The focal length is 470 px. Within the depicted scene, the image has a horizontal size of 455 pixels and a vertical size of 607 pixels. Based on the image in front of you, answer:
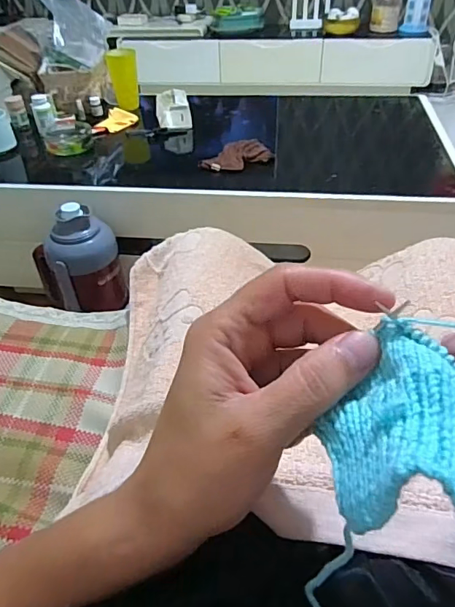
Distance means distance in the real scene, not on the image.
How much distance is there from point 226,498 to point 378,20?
8.747 ft

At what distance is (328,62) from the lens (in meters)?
2.451

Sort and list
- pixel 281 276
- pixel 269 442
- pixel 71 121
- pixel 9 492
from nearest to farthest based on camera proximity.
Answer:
pixel 269 442
pixel 281 276
pixel 9 492
pixel 71 121

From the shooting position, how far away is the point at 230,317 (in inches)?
7.59

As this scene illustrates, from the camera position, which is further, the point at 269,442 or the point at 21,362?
the point at 21,362

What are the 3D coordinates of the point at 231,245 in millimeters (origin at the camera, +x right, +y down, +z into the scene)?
(6, -80, 652)

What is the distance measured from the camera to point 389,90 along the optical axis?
2.458m

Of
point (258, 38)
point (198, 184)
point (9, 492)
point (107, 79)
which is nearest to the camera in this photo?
point (9, 492)

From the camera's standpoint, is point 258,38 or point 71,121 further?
point 258,38

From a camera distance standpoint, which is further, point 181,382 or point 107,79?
point 107,79

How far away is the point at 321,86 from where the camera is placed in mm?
2570

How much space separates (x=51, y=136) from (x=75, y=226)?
37.6cm

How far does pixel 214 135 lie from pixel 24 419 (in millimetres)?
2518

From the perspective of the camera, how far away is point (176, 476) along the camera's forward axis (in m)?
0.179

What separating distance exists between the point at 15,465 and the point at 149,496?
409 mm

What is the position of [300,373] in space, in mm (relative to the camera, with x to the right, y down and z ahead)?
(27, 26, 177)

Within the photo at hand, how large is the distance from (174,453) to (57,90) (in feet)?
4.775

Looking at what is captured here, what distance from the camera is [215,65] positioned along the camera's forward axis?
250.1 cm

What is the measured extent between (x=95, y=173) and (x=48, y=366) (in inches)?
47.99

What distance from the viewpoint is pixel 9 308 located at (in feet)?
2.331

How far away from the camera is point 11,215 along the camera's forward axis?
1.238m

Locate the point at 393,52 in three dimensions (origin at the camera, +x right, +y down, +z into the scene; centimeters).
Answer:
(82.0, -123.8, 234.2)

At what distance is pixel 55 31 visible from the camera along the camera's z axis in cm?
136.5
